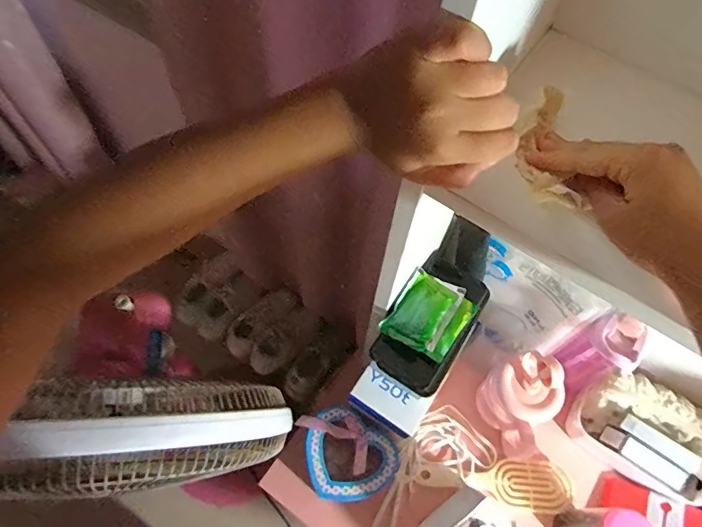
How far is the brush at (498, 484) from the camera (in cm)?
68.9
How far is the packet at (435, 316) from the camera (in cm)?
53.8
